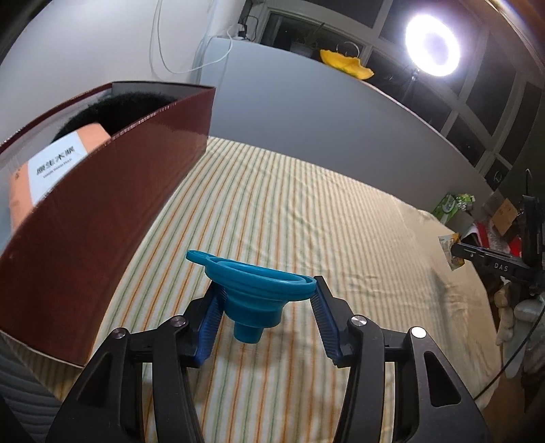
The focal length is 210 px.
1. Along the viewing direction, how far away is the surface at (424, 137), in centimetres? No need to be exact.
57
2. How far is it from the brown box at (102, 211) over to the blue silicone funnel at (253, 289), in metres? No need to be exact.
0.10
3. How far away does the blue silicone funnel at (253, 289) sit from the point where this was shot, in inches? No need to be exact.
3
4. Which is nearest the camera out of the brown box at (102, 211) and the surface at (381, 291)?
brown box at (102, 211)
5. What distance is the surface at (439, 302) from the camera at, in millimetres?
207
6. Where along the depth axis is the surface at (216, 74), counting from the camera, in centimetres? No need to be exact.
51
